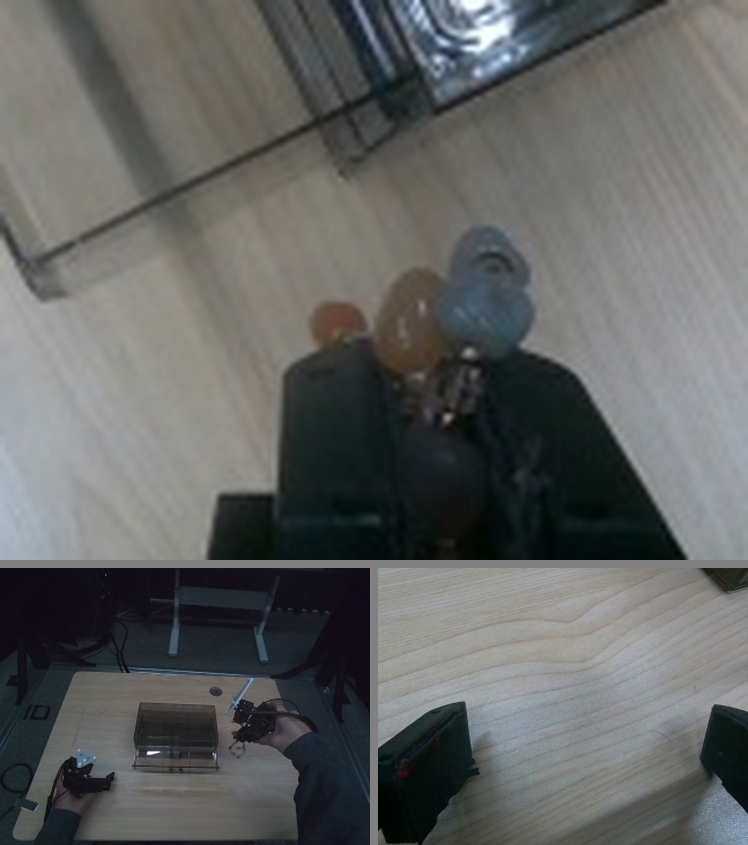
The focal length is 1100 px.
Point (7, 547) — depth? I need it in cm. Just the number.
27.8
Point (745, 204) — depth? I need it in cm. Just the number.
31.4
Point (138, 87) — depth? I need it in cm. Just the number.
28.6
Point (133, 83) — depth? I need it in cm. Just the number.
28.5
Point (715, 264) — depth? I need it in cm. Just the number.
31.3
Point (255, 239) — depth? I need it in cm. Just the number.
29.1
From where this photo was taken, how far away is point (12, 466)? I need it in cm. Just the number.
27.9
